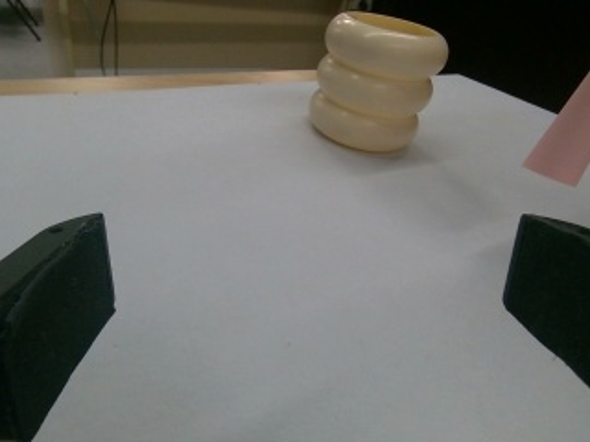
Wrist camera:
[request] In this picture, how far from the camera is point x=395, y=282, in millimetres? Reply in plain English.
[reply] Somewhere near 229 mm.
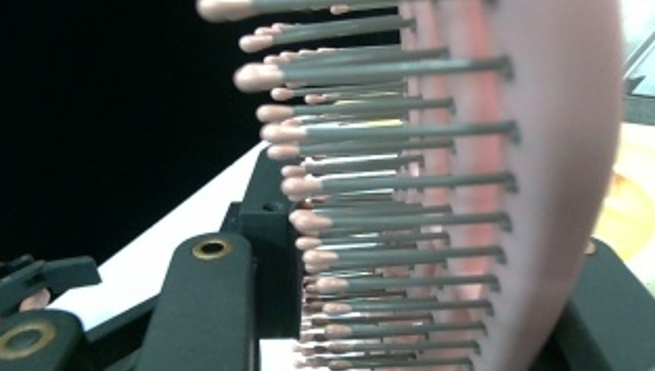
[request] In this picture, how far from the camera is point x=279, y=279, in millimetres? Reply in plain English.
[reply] Somewhere near 87 mm.
